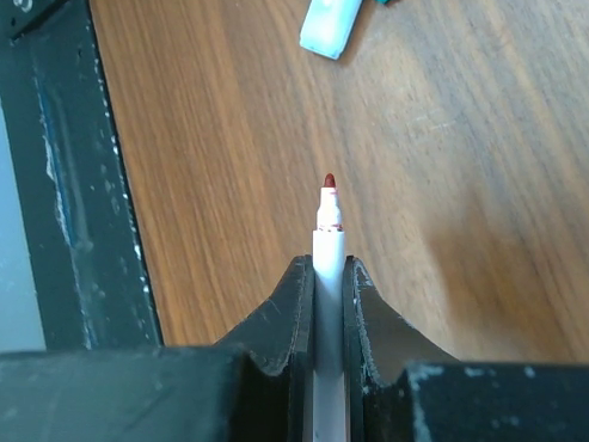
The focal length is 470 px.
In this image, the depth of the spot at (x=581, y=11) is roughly 16.9cm.
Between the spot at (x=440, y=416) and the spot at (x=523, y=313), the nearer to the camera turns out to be the spot at (x=440, y=416).
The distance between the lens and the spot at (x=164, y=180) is 29.4cm.
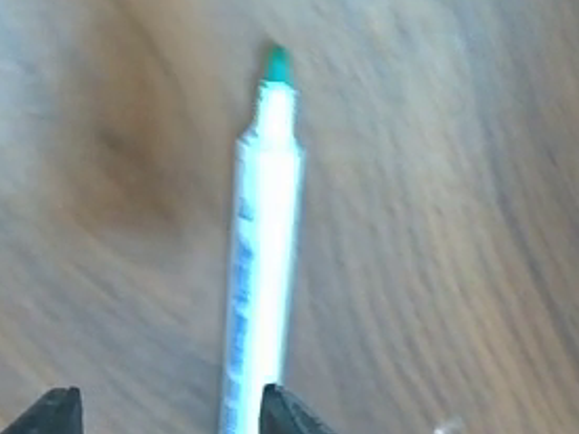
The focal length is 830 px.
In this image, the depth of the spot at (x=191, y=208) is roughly 18.3cm.
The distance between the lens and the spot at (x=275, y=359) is 19.1cm.
